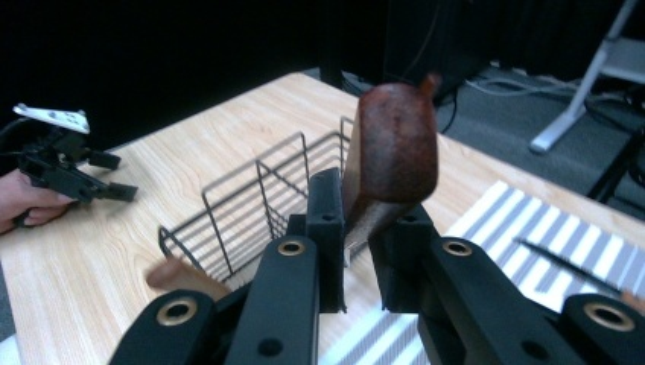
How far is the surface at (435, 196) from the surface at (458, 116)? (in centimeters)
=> 144.0 centimeters.
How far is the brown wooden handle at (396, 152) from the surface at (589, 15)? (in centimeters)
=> 224.4 centimeters.
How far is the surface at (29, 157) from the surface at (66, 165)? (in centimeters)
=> 3.6 centimeters.
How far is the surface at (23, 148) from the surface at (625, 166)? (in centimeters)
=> 115.8 centimeters.
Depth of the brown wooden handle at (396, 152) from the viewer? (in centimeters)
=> 5.3 centimeters.
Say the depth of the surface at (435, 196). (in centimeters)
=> 45.5 centimeters.
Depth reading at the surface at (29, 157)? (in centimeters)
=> 39.2 centimeters.
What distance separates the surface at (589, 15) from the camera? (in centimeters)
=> 165.4 centimeters.
